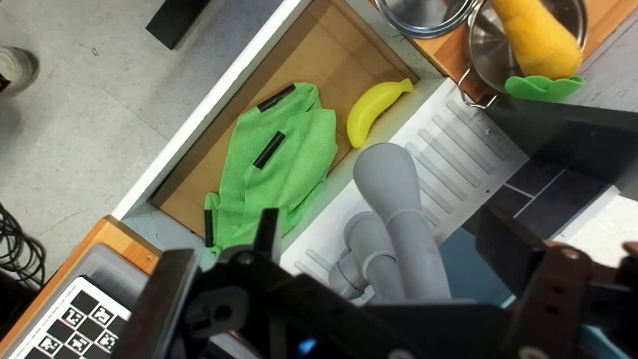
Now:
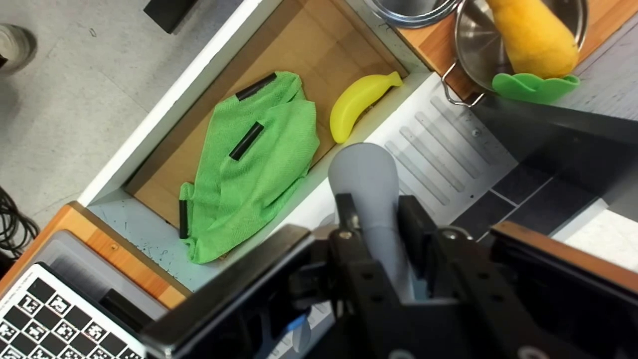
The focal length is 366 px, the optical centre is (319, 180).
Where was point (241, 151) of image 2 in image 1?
[265, 160]
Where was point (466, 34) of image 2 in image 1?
[476, 41]
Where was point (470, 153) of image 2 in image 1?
[484, 151]
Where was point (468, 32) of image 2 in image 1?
[478, 39]
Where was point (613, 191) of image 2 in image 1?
[625, 178]
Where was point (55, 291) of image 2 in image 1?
[98, 302]
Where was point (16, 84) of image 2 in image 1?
[19, 105]
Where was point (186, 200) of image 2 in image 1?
[211, 210]
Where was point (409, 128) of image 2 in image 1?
[427, 130]
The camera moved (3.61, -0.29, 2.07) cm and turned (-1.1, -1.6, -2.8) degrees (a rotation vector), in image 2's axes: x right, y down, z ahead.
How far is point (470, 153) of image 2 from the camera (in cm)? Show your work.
Same point in image 1: (484, 151)
Lens distortion: small
Without the rotation = (484, 151) rotated by (1.1, 1.6, 2.8) degrees = (498, 152)
Disparity in x = 498 - 470 = 28 px
Pixels from centre = 498 - 319 = 179 px
Depth = (focal length * move right - pixels from centre * move ahead) / disparity = (366 * 3.61 - 179 * 2.07) / 28 = (1321.26 - 370.53) / 28 = 950.73 / 28 = 34.0 cm
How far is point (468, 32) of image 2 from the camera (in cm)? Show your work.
Same point in image 1: (478, 39)
Lens distortion: small
Without the rotation = (478, 39) rotated by (1.1, 1.6, 2.8) degrees = (499, 37)
Disparity in x = 499 - 468 = 31 px
Pixels from centre = 499 - 319 = 180 px
Depth = (focal length * move right - pixels from centre * move ahead) / disparity = (366 * 3.61 - 180 * 2.07) / 31 = (1321.26 - 372.6) / 31 = 948.66 / 31 = 30.6 cm
